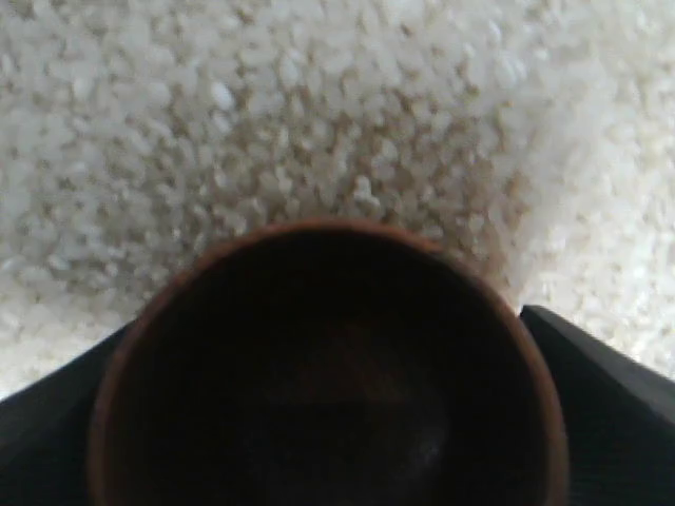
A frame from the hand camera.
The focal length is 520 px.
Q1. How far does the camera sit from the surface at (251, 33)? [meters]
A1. ~0.088 meters

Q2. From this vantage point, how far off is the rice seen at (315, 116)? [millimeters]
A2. ~96 millimeters

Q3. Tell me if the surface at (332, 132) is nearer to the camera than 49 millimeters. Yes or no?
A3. no

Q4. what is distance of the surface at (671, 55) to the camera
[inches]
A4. ~3.7 inches

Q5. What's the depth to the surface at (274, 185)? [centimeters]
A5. ~10.3 centimeters

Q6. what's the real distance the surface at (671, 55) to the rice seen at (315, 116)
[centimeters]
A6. ~6.5 centimeters

